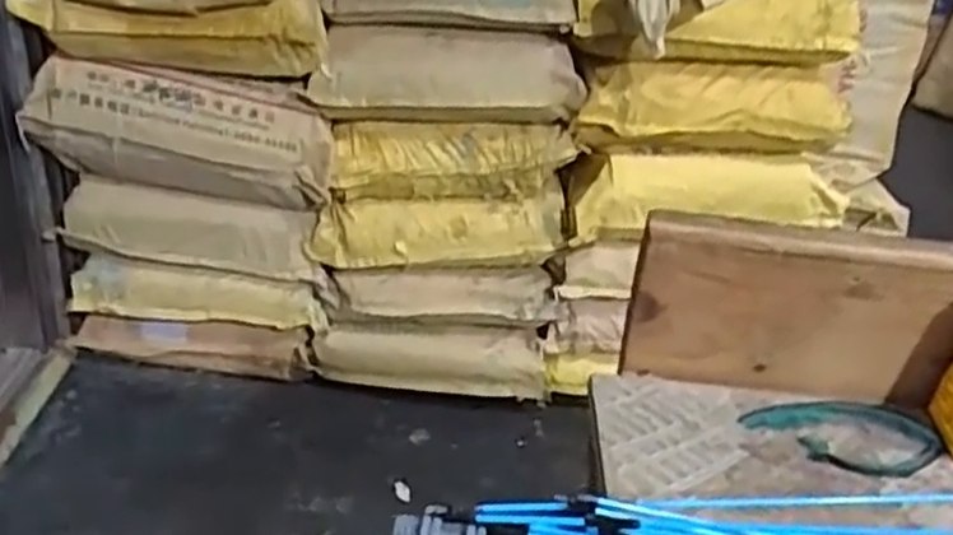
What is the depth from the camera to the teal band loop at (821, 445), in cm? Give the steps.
Edge pixels: (737, 422), (942, 442)
Real size across the view ≈ 11.1 cm
Size in the image = √((942 - 737)² + (442 - 422)²) = 206 px
Focal length ≈ 910 px
Distance from the camera = focal length × real size / size in the image = 910 × 11.1 / 206 = 49.0 cm
